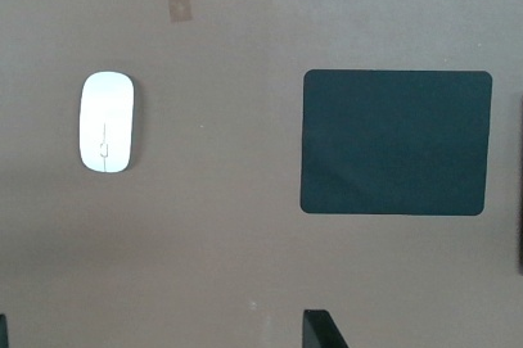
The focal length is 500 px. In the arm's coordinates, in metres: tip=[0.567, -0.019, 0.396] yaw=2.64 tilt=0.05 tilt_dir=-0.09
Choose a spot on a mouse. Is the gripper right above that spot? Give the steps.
Mouse: at (106, 104)
Going straight down, the gripper lands at: (197, 148)
Error right in the image ~ -0.099 m
Error up in the image ~ 0.052 m
Image right, in the arm's axes = (cos(yaw), sin(yaw)) = (cos(2.64), sin(2.64)) = (-0.877, 0.481)
Image up, in the arm's axes = (-sin(yaw), cos(yaw)) = (-0.481, -0.877)
Move = error right * image right + error up * image up = -0.099 * (-0.877, 0.481) + 0.052 * (-0.481, -0.877) = (0.062, -0.093) m
Target = tip + move = (0.567, -0.019) + (0.062, -0.093) = (0.629, -0.112) m
Length of the move = sqrt(0.062**2 + (-0.093)**2) = 0.112 m
Lined up (within 0.02 m)? 0.112 >= 0.02, so no
